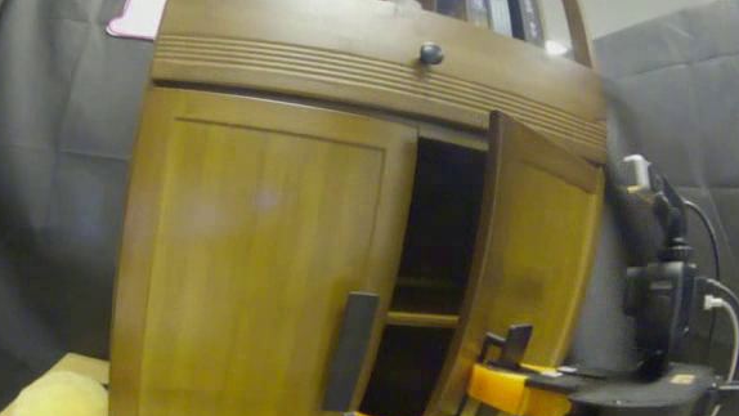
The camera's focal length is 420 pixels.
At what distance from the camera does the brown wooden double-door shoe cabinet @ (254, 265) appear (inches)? about 12.9 inches
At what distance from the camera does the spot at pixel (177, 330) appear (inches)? about 12.3 inches
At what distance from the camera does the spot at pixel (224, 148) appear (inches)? about 12.5 inches
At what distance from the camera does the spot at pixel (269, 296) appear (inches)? about 13.1 inches
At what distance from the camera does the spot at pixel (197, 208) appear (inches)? about 12.4 inches
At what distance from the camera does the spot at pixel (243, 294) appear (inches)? about 12.9 inches
